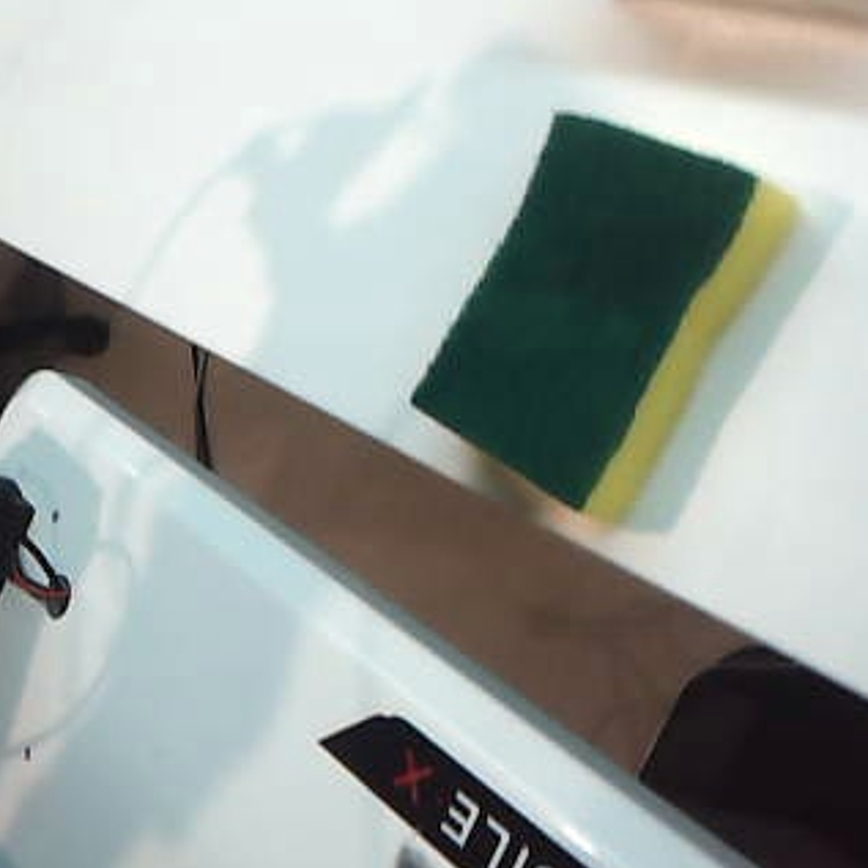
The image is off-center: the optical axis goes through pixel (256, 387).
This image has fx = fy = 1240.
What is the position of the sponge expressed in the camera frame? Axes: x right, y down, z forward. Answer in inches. 4.2, -1.6, 13.7
